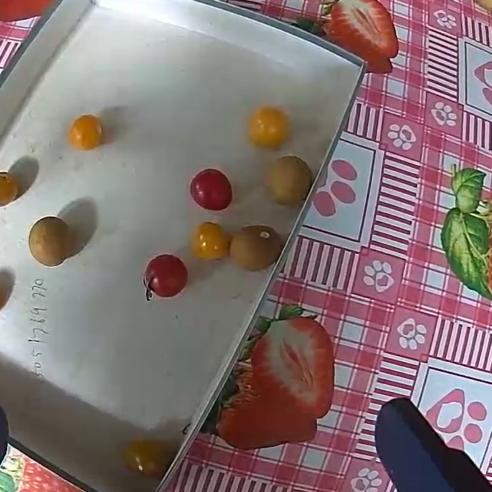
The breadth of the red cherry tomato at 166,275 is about 24 mm.
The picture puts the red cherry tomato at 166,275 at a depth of 235 mm.
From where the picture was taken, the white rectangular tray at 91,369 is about 253 mm away.
